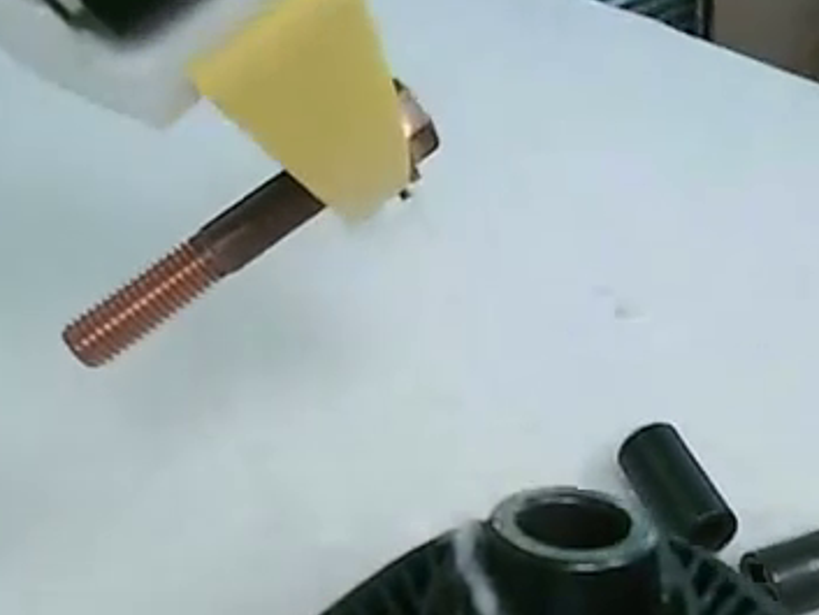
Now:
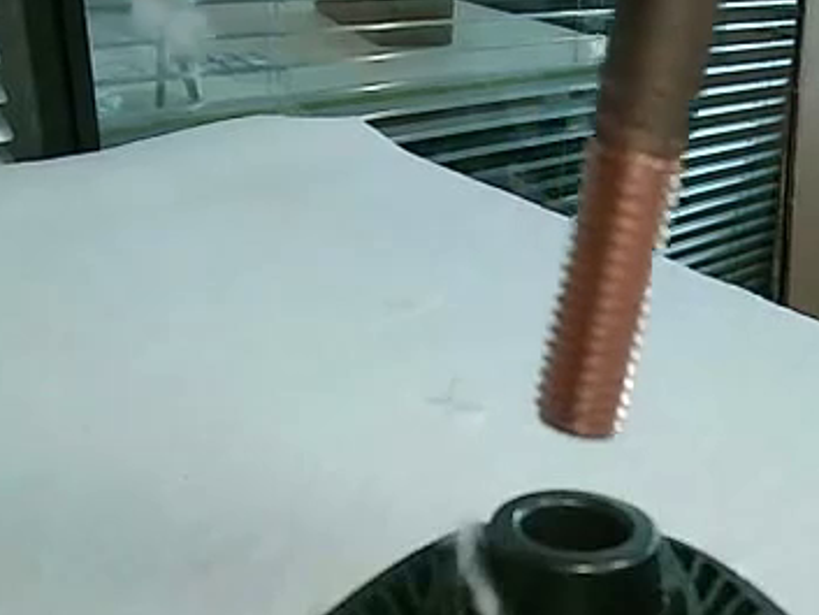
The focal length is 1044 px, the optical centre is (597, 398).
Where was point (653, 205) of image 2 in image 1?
moved
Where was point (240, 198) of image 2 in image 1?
out of view
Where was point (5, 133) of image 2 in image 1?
out of view
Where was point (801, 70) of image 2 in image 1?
out of view
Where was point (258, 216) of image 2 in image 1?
out of view
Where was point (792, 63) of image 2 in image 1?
out of view
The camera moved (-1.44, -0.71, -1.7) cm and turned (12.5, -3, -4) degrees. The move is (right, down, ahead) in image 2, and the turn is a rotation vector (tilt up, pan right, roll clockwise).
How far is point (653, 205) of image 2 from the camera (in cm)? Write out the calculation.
In image 1: it moved, so can't triangulate
Depth ≈ 9.5 cm
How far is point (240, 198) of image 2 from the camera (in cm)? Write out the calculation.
In image 1: out of view, so can't triangulate
Depth ≈ 56.8 cm
